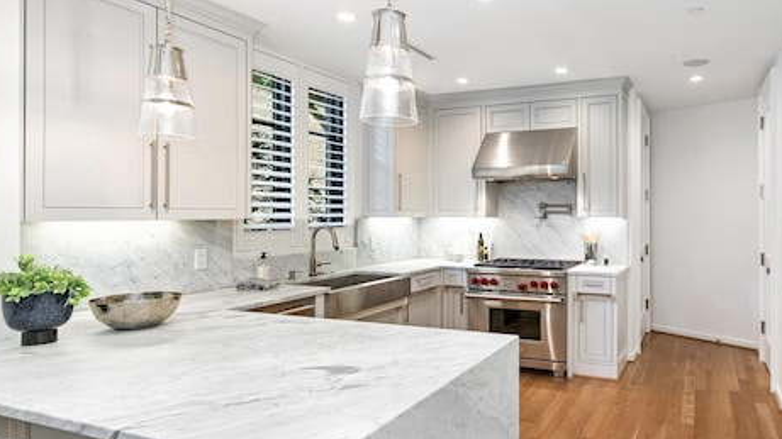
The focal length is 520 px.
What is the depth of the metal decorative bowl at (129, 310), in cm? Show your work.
Opposite edges: (89, 308), (180, 302)
Real span ≈ 36.1 cm
Span in pixels = √((180 - 89)² + (308 - 302)²) = 91 px
Distance = focal length × real span / span in pixels = 520 × 36.1 / 91 = 206.3 cm
